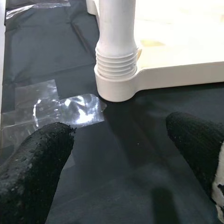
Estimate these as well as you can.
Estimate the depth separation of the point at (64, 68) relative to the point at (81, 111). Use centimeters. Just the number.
6.7
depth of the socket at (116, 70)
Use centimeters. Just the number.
19.2
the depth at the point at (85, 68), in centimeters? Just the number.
28.7
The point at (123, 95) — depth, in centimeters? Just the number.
21.9
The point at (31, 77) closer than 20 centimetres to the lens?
No.
